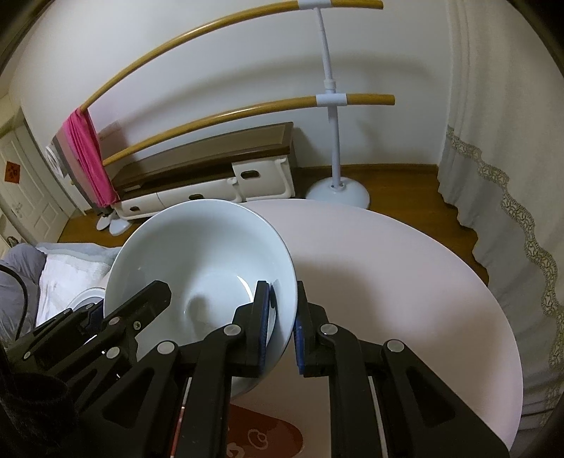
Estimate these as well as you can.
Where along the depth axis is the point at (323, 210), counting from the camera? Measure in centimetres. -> Somewhere near 26.0 cm.
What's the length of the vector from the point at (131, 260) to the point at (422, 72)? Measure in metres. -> Roughly 1.487 m in a straight line.
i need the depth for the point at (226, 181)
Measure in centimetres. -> Looks like 117.8 cm.
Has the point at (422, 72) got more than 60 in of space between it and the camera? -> Nope.
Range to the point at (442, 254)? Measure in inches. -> Approximately 7.1 in.
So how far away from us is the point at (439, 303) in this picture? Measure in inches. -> Estimated at 6.0 in.
